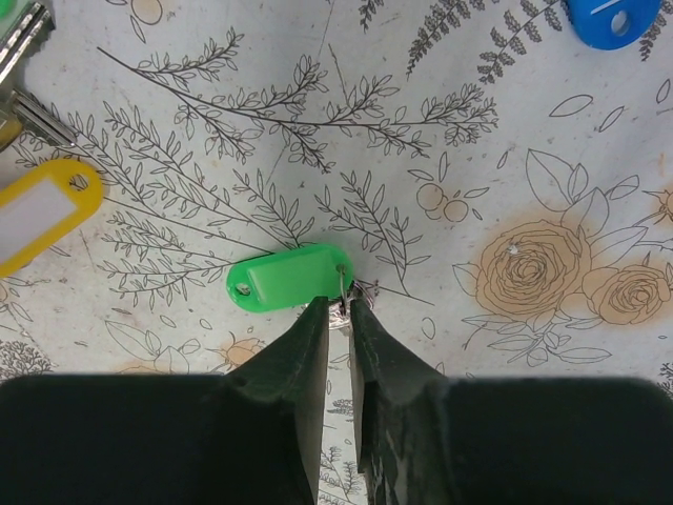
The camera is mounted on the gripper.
Operator: To move the blue tag at pixel (606, 25) farther from the frame's centre, would a right or left pan of the camera help?
Robot: left
Operator: Sweeping upward from the bottom border of the picture, would the yellow tag at pixel (59, 195) be reached after the blue tag at pixel (606, 25)?
Robot: no
Operator: Using only one horizontal arrow key, which one, left or right, walks a crosshair from the yellow tag at pixel (59, 195) onto the blue tag at pixel (606, 25)?
Robot: right
Operator: To close the gap between the green tag at pixel (286, 279) and the yellow tag at pixel (59, 195) by moving only the green tag at pixel (286, 279), which way should the arm slide it in the image, right or left?
Robot: left
Operator: Cropping away the upper part of the picture bit by bit, which of the yellow tag at pixel (59, 195) or the blue tag at pixel (606, 25) is the last to remain?
Robot: the yellow tag
